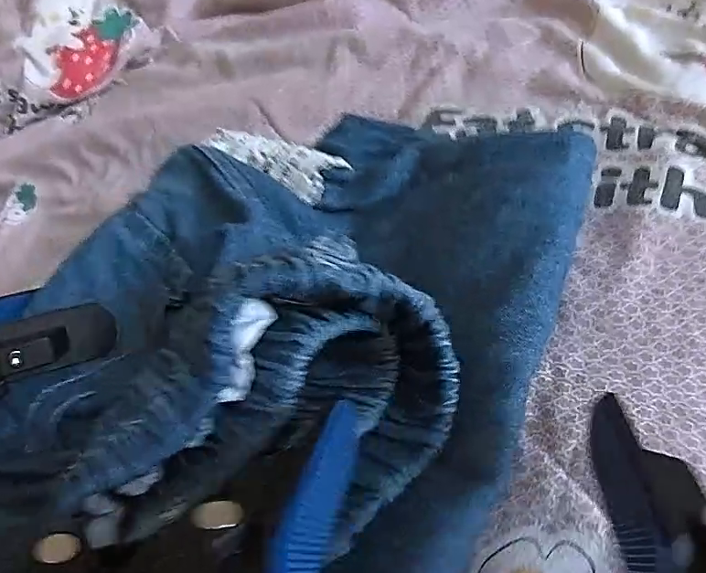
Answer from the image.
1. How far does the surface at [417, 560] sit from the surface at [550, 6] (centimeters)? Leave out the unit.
29.0
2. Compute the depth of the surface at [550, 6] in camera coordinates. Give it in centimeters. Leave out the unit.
27.7
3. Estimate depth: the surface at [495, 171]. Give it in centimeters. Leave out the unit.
17.7
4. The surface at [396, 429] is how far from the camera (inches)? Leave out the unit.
5.4
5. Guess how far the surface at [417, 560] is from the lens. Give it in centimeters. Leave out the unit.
11.4
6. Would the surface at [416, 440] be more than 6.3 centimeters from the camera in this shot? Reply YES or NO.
YES.
